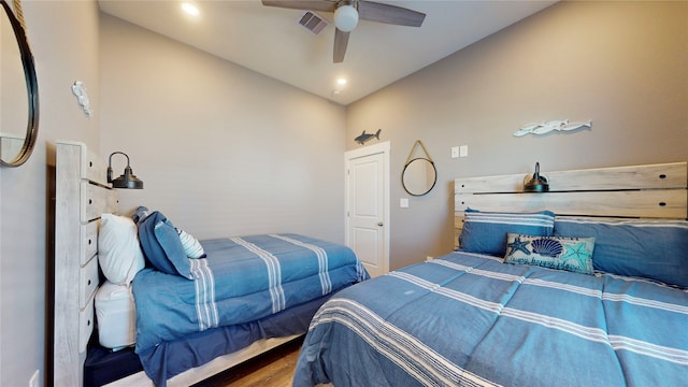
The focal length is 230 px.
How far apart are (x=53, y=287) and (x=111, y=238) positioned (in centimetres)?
30

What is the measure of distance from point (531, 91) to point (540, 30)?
0.52 metres

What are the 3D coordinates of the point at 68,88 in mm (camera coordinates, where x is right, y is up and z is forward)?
(-1545, 587, 1312)

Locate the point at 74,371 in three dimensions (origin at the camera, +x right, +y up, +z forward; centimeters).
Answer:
(-121, -80, 106)

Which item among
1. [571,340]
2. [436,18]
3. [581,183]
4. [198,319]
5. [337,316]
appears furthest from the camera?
[436,18]

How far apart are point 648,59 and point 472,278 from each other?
1.95 metres

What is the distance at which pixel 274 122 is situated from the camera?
3209 millimetres

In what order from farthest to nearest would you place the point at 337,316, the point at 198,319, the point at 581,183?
the point at 581,183
the point at 198,319
the point at 337,316

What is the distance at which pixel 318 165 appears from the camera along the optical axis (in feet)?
12.1

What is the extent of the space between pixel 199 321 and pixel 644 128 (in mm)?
3142

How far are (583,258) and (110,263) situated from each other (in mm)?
2803

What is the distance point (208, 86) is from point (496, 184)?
128 inches

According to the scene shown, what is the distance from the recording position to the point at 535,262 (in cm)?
155

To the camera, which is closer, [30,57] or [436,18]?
[30,57]

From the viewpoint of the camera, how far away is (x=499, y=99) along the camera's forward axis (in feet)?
7.47

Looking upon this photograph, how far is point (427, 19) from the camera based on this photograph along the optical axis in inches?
84.1

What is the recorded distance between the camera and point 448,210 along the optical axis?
264cm

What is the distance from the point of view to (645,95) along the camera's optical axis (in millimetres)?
1597

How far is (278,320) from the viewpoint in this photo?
166 cm

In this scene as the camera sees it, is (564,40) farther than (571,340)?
Yes

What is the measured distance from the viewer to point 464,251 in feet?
6.51

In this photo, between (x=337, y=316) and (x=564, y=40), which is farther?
(x=564, y=40)

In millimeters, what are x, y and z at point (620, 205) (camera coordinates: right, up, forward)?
(1935, -86, 1638)
